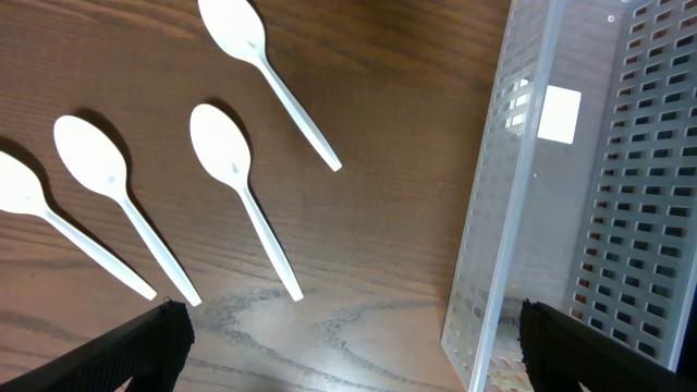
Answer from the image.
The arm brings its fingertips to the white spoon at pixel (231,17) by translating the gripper 8.9 cm to the left, 7.6 cm up and 22.4 cm forward.
